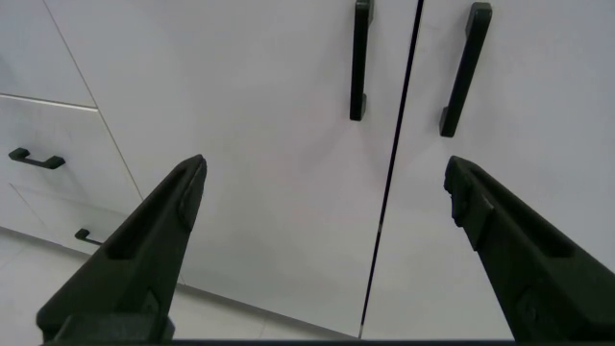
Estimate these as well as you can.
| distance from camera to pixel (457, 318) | 47.3 cm |
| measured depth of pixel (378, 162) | 33.7 cm |
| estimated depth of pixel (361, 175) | 35.4 cm |
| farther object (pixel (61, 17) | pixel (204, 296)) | pixel (204, 296) |
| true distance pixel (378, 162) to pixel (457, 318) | 31.1 cm |
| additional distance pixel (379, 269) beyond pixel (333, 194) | 7.0 cm |
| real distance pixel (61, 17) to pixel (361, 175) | 37.7 cm |
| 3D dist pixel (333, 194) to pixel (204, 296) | 53.8 cm |
